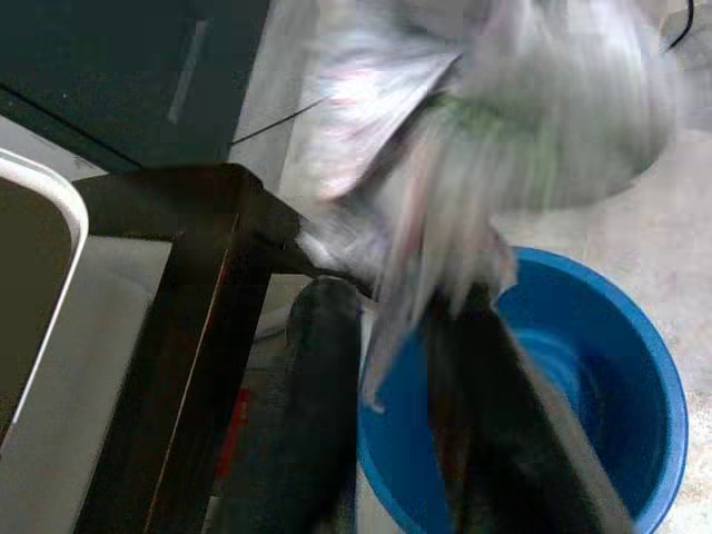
Work out which of the surface at <22, 357> and the crumpled whitish wrapper at <467, 124> is closer to the camera.
the crumpled whitish wrapper at <467, 124>
Is the surface at <680, 280> more remote from the camera than the surface at <40, 276>? Answer yes or no.
yes
does the bucket at <605, 389> exceed 1 m in distance from the camera
Answer yes or no.
no
